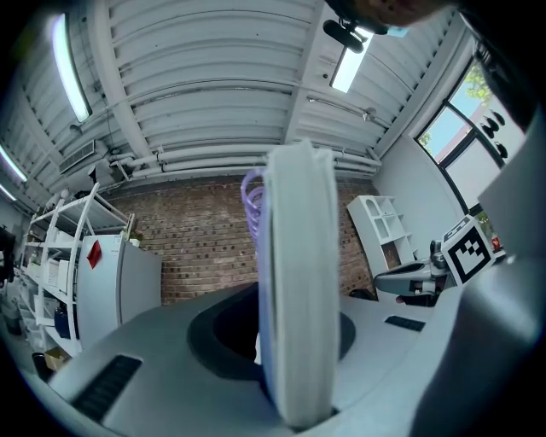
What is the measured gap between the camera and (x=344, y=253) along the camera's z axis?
4.672 ft

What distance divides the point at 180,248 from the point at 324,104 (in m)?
2.396

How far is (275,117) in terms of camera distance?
53.83 inches

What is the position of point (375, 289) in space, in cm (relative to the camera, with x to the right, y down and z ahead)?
(133.8, 91.9, 126.8)

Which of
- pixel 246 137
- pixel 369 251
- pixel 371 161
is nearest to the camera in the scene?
pixel 369 251

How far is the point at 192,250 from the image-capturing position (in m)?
1.133

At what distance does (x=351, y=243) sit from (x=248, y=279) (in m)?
1.317

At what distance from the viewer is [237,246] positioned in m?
1.242

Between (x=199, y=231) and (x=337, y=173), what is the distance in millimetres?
2251

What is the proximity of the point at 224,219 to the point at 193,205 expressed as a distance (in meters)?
0.428

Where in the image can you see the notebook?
(293, 290)

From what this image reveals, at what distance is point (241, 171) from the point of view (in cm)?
161.9

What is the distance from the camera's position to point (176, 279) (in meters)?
0.981

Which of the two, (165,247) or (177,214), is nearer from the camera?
(165,247)

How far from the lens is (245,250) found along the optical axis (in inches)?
48.72

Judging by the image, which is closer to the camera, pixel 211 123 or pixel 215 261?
pixel 215 261

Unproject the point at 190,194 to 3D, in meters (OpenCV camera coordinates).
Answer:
(-0.982, -0.295, 1.402)

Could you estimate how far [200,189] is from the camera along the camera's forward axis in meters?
1.459
